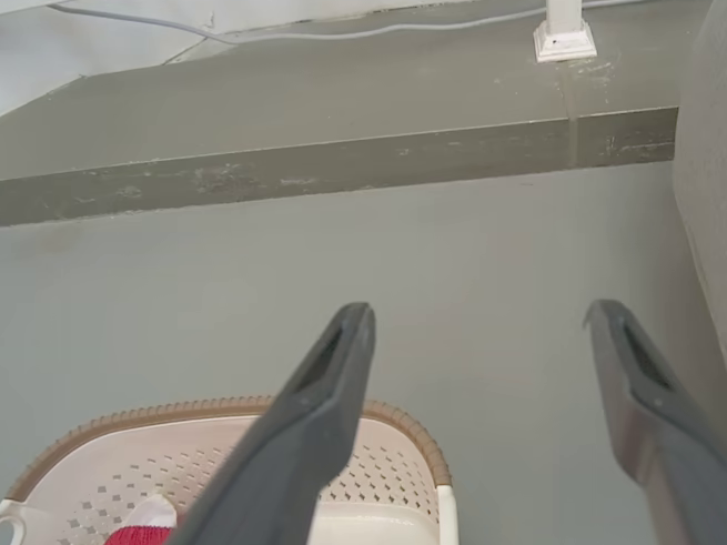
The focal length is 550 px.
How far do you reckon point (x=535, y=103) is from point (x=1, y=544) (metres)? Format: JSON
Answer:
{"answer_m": 0.663}
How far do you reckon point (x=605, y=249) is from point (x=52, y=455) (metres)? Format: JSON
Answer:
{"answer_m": 0.486}
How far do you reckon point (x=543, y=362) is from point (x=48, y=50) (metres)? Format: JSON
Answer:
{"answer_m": 0.866}
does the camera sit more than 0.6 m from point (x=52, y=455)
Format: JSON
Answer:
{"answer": false}
